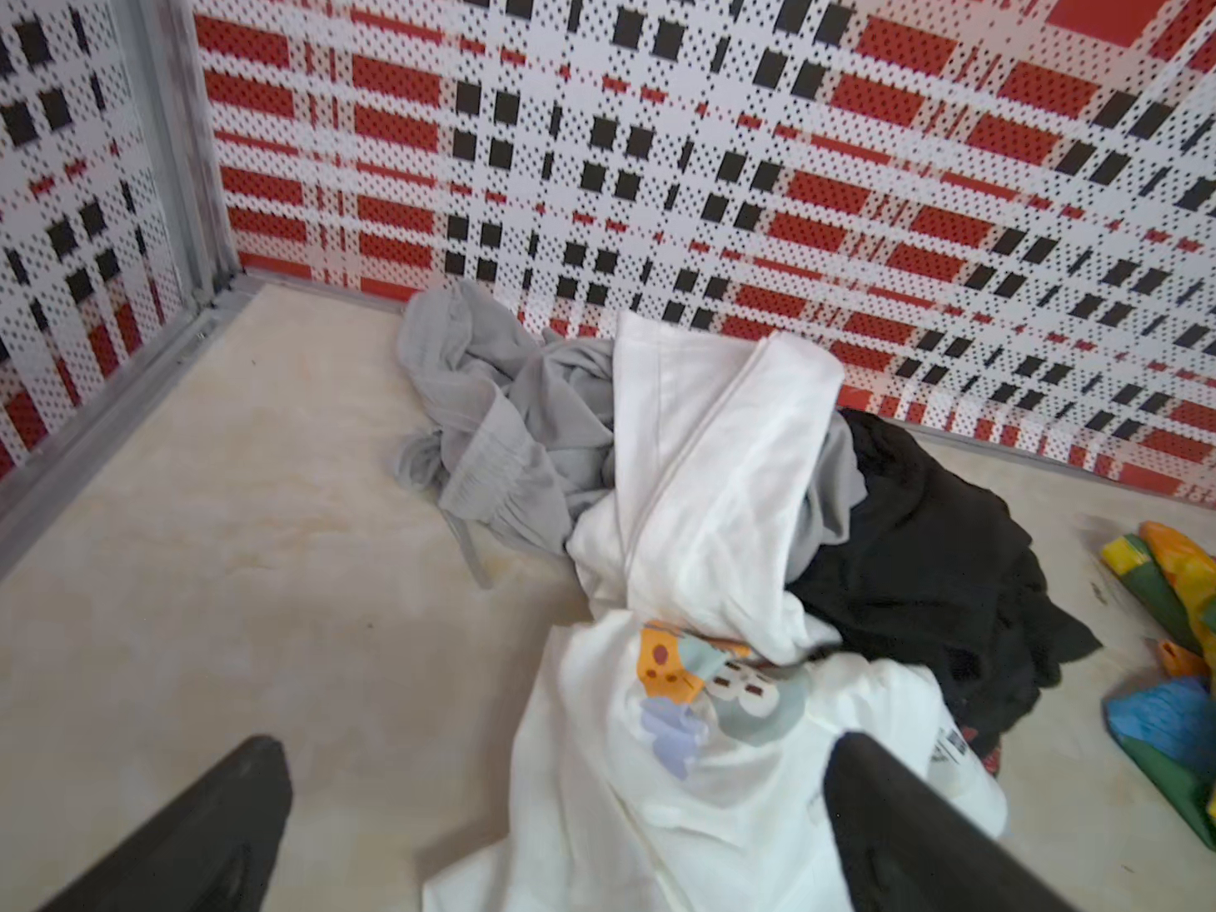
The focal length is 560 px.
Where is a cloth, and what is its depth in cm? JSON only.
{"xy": [670, 846], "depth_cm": 22.1}
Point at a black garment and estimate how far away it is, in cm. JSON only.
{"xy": [930, 590], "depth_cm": 28.6}
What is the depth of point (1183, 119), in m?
0.420
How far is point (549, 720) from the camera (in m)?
0.269
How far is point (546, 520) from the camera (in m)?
0.315
